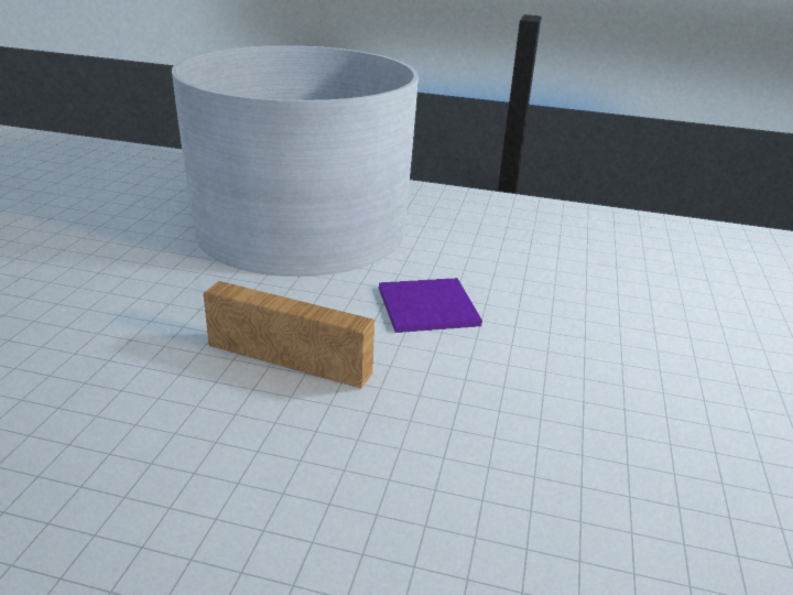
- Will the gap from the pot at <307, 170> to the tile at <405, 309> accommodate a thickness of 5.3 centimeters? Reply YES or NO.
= NO.
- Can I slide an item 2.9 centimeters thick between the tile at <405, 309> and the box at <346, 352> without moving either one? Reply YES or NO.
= YES.
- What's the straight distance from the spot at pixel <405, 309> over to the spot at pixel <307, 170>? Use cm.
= 13.1
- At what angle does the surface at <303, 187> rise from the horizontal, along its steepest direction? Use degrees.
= 88
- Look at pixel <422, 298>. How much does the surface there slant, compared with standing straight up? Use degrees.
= 90
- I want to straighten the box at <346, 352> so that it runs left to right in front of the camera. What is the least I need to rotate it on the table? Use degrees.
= 21
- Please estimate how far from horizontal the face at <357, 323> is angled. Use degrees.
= 0
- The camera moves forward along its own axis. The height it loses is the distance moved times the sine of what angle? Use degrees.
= 30
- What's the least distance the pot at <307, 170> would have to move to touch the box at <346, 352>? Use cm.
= 9.1
